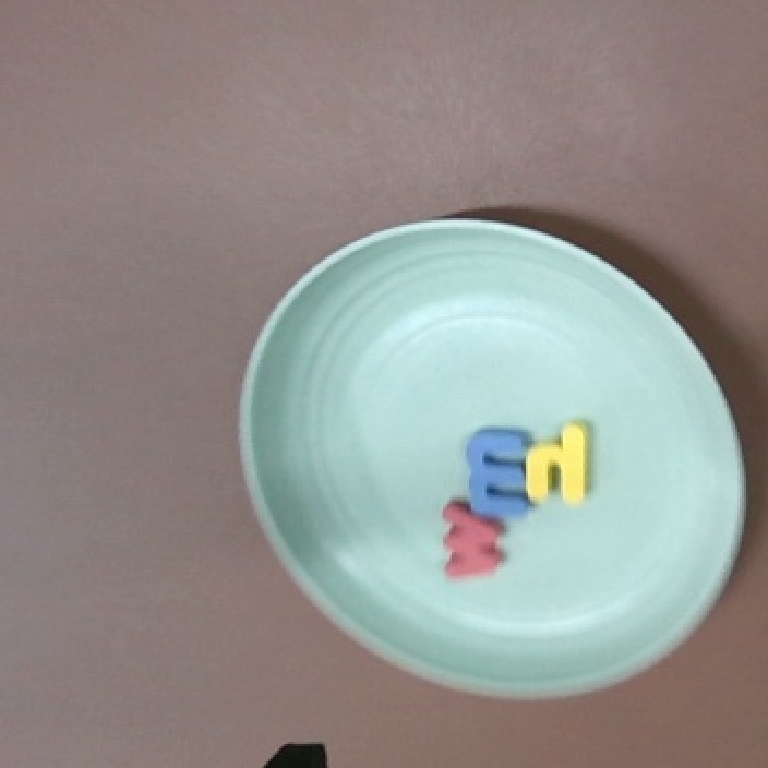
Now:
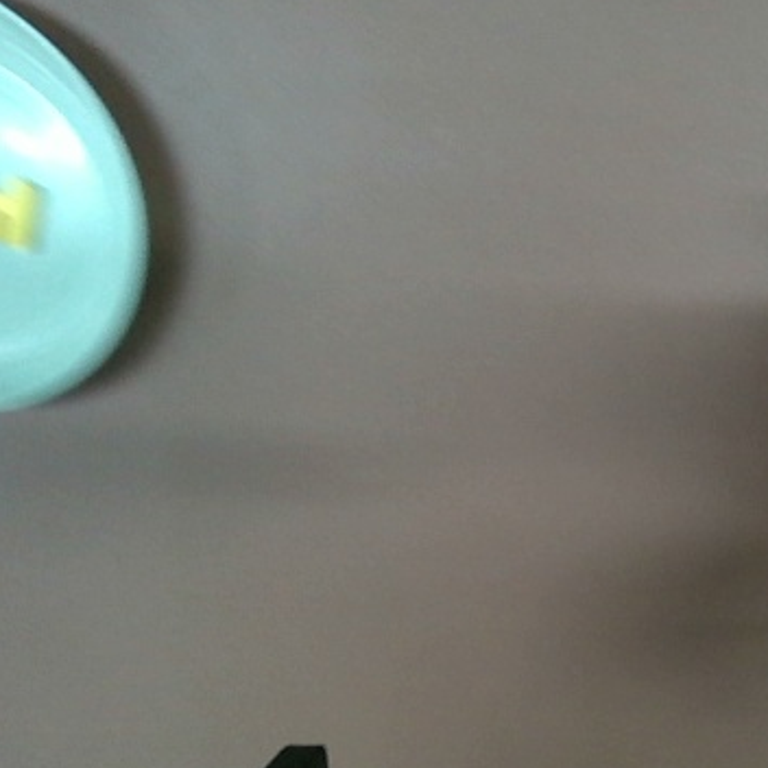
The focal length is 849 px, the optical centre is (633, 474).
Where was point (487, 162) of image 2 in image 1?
out of view
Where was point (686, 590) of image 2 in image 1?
out of view
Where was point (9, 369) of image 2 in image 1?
[583, 631]
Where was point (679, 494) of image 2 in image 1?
out of view
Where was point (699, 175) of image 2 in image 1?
out of view
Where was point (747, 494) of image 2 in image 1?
out of view
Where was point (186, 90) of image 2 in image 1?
[746, 257]
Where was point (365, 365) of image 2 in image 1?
out of view
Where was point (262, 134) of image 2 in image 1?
out of view
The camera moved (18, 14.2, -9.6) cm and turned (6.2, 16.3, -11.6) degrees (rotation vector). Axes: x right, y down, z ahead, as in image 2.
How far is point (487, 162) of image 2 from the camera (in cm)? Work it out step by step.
In image 1: out of view, so can't triangulate
Depth ≈ 42.0 cm
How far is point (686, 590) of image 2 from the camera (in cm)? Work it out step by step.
In image 1: out of view, so can't triangulate
Depth ≈ 49.4 cm
